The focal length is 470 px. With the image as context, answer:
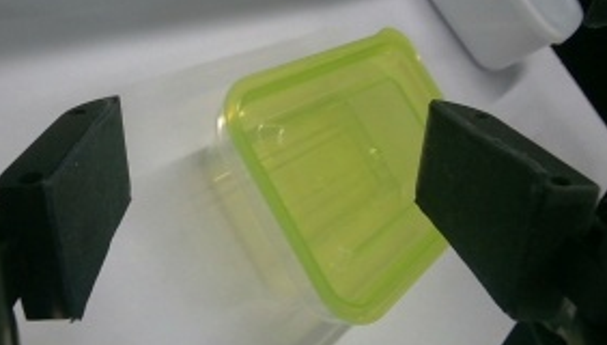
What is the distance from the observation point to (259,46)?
27.6 cm

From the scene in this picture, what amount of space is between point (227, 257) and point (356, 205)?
91 millimetres

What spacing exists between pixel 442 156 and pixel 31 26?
18.3 centimetres

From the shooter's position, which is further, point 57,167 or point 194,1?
point 194,1

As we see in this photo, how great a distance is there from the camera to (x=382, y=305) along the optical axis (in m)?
0.191

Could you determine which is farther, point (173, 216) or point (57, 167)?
point (173, 216)

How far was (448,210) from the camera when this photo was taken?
0.105 m

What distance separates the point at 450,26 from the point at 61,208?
1.377 feet

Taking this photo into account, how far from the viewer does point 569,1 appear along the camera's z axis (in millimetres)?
441

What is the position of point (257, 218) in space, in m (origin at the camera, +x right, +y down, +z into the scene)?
(-0.023, 0.023, 0.232)

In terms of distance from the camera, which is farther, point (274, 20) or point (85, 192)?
point (274, 20)

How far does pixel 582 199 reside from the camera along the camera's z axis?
0.260ft

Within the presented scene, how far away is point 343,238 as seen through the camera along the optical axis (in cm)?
26.0

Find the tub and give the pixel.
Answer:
(330,169)

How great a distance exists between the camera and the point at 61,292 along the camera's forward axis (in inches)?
2.89

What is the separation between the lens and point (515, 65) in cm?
48.5

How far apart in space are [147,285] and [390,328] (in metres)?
0.136

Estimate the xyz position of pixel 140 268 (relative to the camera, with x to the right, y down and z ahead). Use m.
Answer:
(-0.067, 0.039, 0.187)
